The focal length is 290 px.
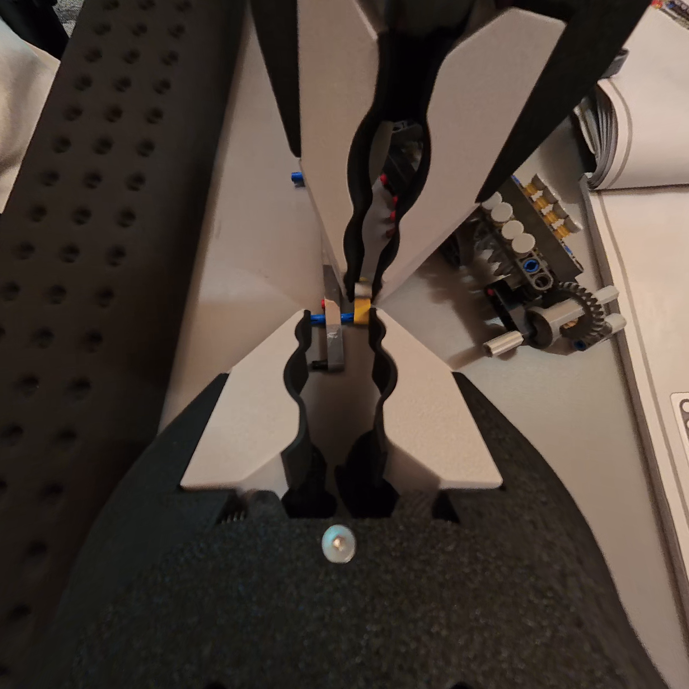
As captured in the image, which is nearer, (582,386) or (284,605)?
(284,605)

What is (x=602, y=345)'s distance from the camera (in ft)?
0.478

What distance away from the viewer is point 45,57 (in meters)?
0.229

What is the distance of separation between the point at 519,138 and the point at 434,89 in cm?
2.7

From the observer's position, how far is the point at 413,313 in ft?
0.501

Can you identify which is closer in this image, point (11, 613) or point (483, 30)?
point (483, 30)

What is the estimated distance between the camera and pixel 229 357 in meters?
0.150

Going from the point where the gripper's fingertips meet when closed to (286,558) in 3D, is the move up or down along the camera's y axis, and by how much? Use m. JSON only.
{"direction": "down", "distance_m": 0.050}

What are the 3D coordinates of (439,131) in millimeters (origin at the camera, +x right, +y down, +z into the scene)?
(27, -61, 83)

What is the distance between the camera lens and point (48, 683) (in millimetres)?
39

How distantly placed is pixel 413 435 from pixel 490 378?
9.0 centimetres

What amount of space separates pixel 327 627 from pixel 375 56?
4.76 inches

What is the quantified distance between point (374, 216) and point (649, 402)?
16.4cm

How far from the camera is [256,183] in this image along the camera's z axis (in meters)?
0.174

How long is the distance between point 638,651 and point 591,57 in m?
0.113

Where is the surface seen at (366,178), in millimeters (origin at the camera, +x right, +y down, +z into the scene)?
(9, -64, 112)

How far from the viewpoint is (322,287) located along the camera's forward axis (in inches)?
6.19

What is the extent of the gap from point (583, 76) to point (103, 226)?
19.4 centimetres

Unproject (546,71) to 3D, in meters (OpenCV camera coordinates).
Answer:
(0.049, -0.066, 0.069)

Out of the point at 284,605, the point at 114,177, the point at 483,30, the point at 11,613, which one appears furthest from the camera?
the point at 114,177

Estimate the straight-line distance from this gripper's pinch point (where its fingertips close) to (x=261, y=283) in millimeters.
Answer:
49

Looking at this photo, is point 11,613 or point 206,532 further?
point 11,613

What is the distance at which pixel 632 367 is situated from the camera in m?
0.140

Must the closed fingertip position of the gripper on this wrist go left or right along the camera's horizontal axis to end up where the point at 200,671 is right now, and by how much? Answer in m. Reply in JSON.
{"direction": "left", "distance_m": 0.018}

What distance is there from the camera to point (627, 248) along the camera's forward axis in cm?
15.3

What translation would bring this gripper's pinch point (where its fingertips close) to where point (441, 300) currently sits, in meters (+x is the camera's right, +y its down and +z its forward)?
(0.052, -0.008, 0.001)

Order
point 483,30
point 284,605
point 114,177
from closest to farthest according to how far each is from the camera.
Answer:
point 284,605 → point 483,30 → point 114,177
